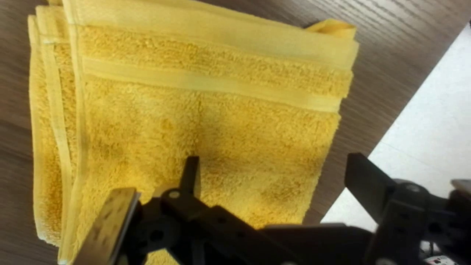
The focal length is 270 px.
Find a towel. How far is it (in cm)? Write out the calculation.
Position in the image: (221, 125)
Edges: (32, 133), (338, 126)
Size in the image = sqrt((338 - 32)**2 + (133 - 126)**2) = 306 px
Physical size ~ 17.8 cm
Distance from the camera = focal length * physical size / size in the image = 270 * 17.8 / 306 = 15.7 cm
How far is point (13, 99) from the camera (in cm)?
16.8
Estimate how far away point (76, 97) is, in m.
0.148
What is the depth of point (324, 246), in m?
0.086
